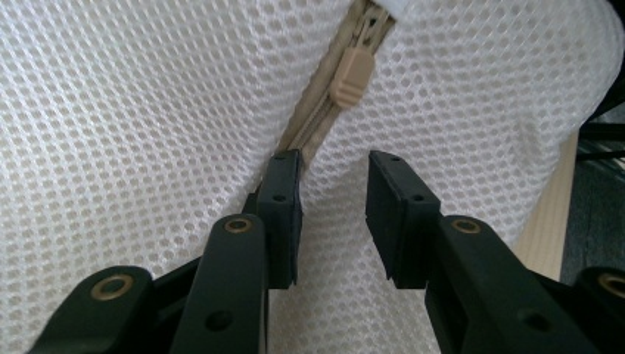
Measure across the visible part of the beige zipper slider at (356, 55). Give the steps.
True size ≈ 1.1 cm
Opposite edges: (346, 51), (373, 62)
Apparent size = sqrt((373 - 346)^2 + (62 - 51)^2) = 29 px
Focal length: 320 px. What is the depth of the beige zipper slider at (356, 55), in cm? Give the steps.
Distance = focal length * true size / apparent size = 320 * 1.1 / 29 = 12.1 cm
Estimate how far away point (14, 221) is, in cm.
10.6
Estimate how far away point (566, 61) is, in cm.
12.6
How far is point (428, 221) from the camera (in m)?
0.078
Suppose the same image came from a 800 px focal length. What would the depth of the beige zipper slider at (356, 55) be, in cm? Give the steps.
Distance = focal length * true size / apparent size = 800 * 1.1 / 29 = 30.3 cm
